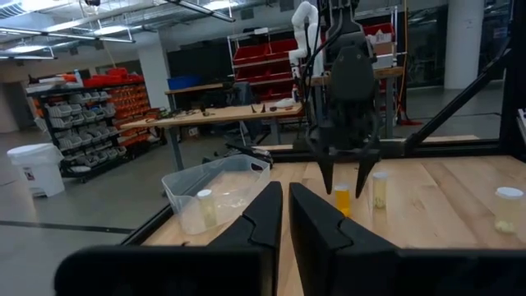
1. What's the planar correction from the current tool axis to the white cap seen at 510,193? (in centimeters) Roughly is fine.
right: 33 cm, down: 12 cm
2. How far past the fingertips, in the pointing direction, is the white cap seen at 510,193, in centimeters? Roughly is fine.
23 cm
